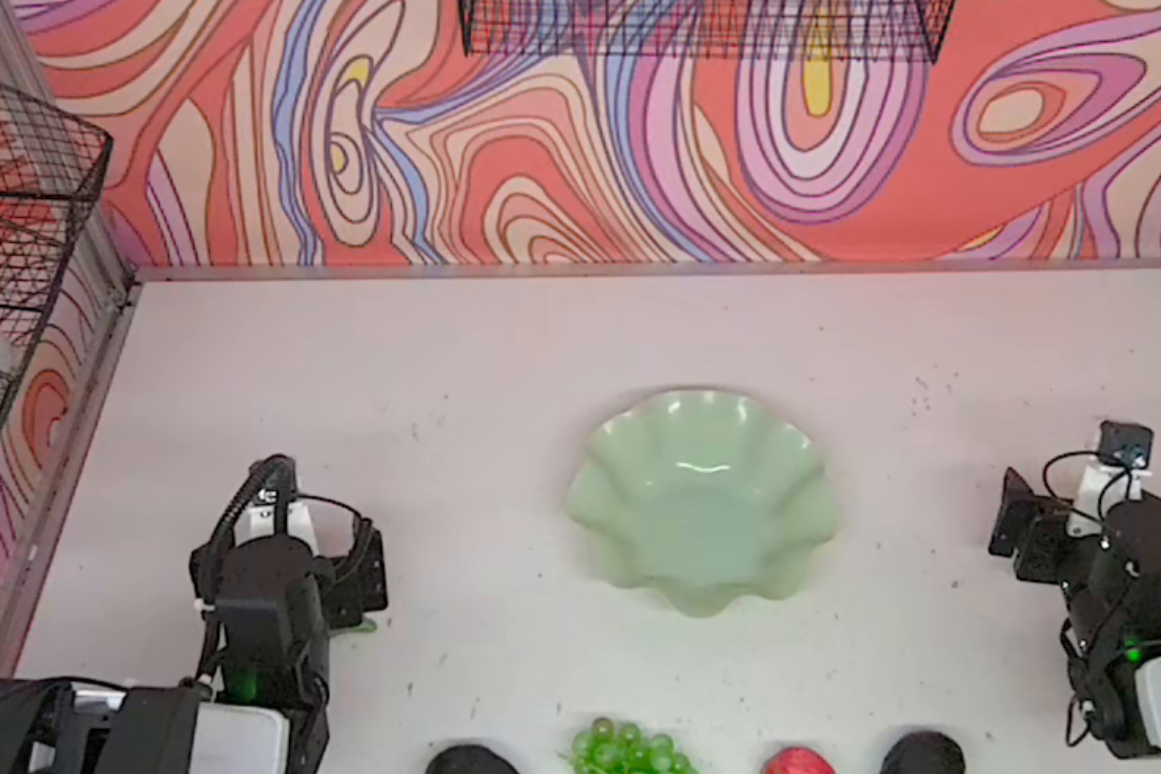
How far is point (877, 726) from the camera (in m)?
0.918
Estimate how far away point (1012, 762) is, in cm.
89.8
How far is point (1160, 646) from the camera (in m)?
0.774
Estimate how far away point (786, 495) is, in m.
1.029
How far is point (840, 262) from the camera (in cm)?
127.5
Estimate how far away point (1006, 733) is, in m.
0.915
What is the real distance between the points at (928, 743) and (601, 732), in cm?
24.4
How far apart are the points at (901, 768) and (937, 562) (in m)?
0.219
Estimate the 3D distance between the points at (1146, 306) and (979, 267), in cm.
17.7
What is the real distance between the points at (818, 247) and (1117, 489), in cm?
51.1
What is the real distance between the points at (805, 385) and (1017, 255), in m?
0.329
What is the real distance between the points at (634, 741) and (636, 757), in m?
0.020
